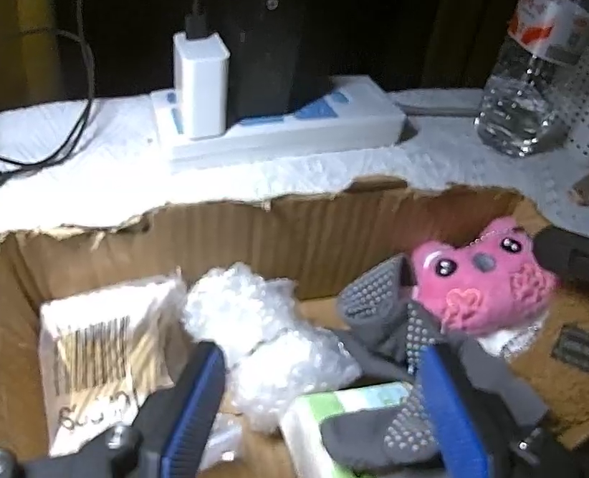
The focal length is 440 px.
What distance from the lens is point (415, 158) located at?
0.334 m

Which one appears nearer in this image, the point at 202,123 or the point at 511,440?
the point at 511,440

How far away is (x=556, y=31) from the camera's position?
0.885 ft

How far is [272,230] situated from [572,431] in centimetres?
15.1

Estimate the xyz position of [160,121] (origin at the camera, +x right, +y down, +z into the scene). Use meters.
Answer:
(-0.092, -0.081, 0.284)

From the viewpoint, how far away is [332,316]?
0.733 ft

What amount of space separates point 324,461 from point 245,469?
0.045 metres

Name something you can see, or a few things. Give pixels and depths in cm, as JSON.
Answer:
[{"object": "torn cardboard box", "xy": [208, 225], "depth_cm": 17.8}, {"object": "tissue pack", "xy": [308, 455], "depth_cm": 14.4}, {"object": "barcoded packet", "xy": [101, 354], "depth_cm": 14.4}, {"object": "pink plush", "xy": [473, 290], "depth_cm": 19.5}]

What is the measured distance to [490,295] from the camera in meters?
0.192

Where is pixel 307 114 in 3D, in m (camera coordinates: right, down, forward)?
(0.009, -0.090, 0.309)

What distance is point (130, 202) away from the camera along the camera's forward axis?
261mm

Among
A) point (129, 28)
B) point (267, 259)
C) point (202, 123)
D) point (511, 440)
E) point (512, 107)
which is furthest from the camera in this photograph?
point (129, 28)

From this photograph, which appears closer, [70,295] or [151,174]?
[70,295]

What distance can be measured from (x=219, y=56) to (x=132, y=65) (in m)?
0.275

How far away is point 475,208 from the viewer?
0.219 meters

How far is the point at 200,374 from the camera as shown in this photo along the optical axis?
104 millimetres

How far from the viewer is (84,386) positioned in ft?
0.451

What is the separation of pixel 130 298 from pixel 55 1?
0.377m
